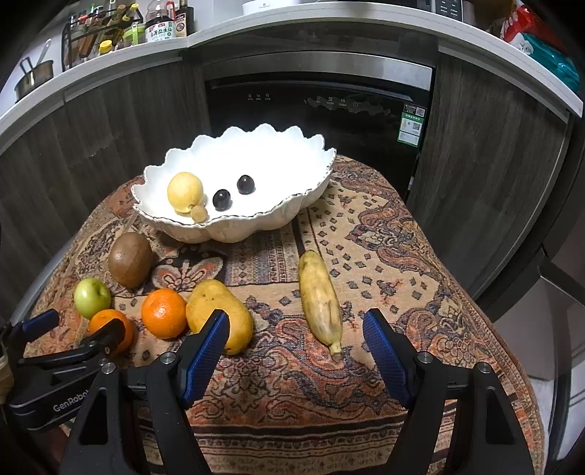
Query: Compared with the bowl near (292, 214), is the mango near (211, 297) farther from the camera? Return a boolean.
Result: false
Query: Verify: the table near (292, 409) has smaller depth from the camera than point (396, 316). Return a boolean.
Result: true
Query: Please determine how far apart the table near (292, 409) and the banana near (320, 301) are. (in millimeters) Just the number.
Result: 88
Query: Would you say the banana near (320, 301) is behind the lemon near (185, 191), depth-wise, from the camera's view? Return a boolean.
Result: false
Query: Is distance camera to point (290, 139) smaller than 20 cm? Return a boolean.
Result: false
